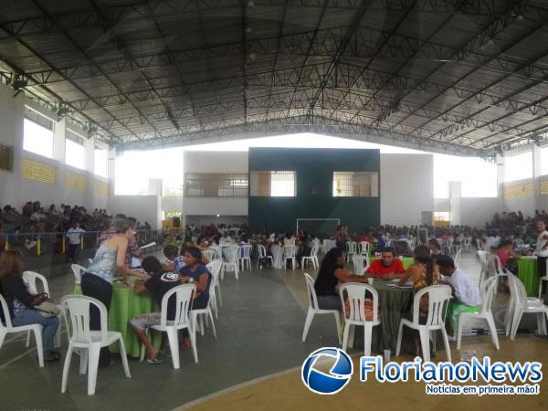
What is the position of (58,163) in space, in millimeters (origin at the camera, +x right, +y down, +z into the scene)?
(-8388, -1656, 16562)

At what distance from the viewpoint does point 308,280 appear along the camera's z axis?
439 centimetres

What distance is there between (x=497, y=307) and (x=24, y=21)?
10.9m

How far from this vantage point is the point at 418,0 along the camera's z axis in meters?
10.2

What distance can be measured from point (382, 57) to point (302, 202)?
20.8 ft

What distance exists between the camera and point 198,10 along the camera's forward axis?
32.4 ft

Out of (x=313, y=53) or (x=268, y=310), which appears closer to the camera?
(x=268, y=310)

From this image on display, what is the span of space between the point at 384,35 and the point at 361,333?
11.4 metres

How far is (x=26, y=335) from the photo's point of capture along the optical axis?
4.46 m

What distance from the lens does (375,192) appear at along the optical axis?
17.7 m

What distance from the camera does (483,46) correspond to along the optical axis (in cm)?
1188

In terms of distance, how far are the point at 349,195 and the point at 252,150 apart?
4.44 meters

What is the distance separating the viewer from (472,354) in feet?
12.9

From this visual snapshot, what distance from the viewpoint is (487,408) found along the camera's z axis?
2838 millimetres

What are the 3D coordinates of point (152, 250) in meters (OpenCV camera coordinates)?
(-4.89, 1.81, 17.05)

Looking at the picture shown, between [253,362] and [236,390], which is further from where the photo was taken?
[253,362]

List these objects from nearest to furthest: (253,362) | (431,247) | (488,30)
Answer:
(253,362), (431,247), (488,30)

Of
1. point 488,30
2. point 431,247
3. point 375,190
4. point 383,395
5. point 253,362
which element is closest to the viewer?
point 383,395

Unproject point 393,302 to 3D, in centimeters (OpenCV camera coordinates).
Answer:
(108, 88, 386)

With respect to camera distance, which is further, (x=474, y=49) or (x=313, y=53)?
(x=313, y=53)

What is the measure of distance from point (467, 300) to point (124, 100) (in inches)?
581

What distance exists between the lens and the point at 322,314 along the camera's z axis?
5.53 metres

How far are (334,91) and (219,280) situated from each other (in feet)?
46.5
